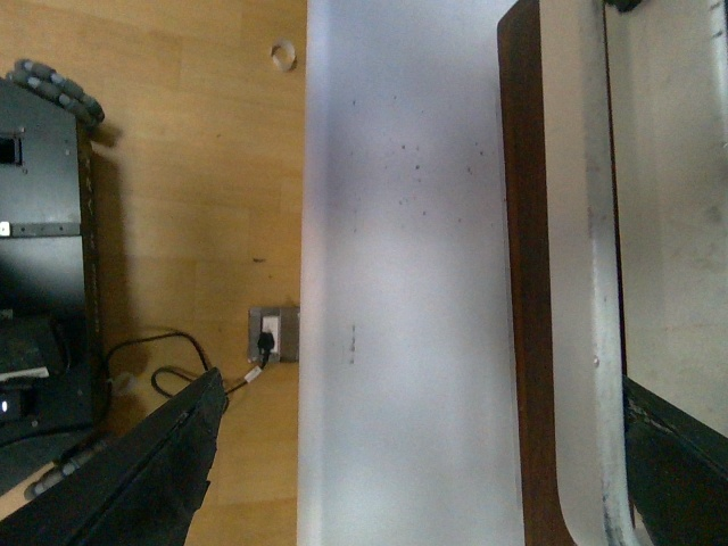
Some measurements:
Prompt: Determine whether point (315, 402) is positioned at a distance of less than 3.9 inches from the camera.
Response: No

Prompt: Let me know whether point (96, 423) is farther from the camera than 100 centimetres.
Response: No

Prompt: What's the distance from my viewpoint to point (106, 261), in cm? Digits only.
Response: 92.0

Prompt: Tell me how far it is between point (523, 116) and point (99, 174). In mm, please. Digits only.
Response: 915

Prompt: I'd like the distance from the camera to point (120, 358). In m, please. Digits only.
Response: 0.923

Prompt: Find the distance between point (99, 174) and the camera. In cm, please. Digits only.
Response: 92.0

